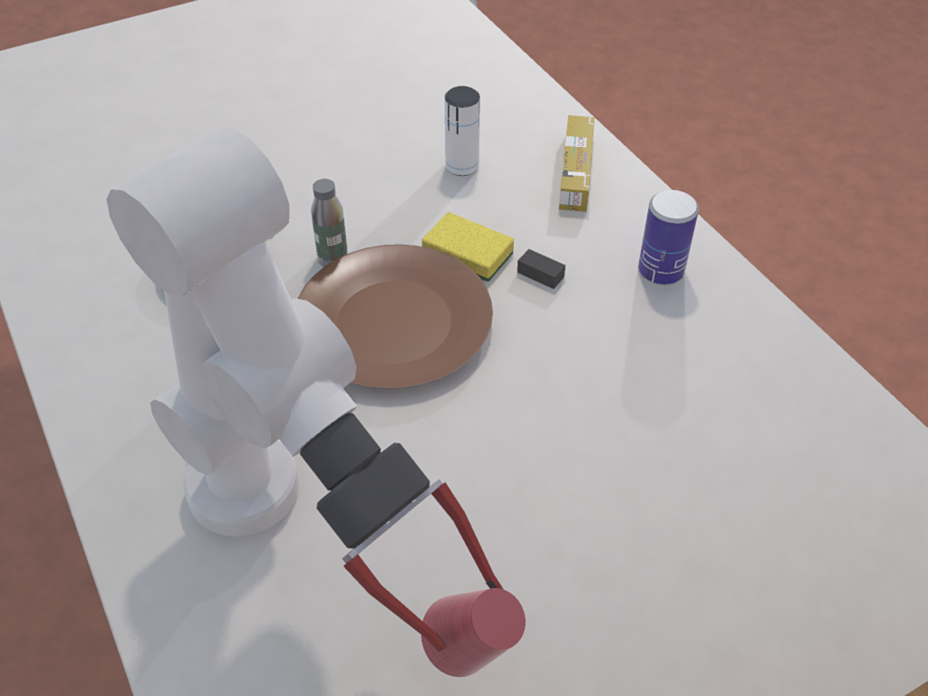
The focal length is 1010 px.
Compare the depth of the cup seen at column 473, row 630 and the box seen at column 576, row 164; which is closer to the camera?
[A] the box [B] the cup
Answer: [B] the cup
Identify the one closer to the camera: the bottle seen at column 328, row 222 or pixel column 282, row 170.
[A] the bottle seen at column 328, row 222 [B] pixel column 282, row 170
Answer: [A] the bottle seen at column 328, row 222
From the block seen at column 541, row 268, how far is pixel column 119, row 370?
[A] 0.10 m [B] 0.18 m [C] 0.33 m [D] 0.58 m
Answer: [D] 0.58 m
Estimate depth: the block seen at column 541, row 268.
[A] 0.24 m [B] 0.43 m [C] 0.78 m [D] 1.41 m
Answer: [D] 1.41 m
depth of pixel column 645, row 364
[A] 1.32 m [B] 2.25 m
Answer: [A] 1.32 m
